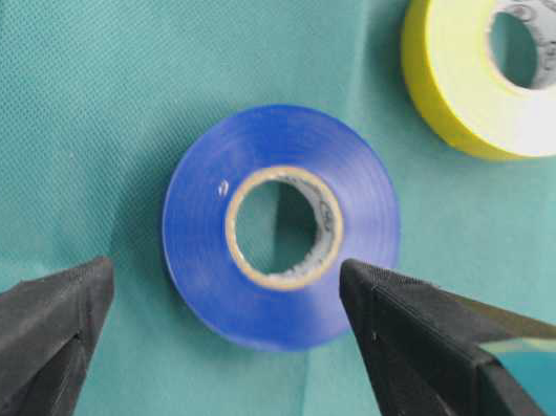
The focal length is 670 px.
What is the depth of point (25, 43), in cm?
20.6
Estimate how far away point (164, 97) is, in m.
0.21
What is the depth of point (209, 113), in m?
0.22
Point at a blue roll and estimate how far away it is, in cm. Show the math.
Location: (291, 309)
Opposite edges: (205, 322), (350, 129)
Apparent size = sqrt((350 - 205)^2 + (322 - 129)^2) = 241 px
True size ≈ 7.4 cm
Distance from the camera = focal length * true size / apparent size = 670 * 7.4 / 241 = 20.6 cm
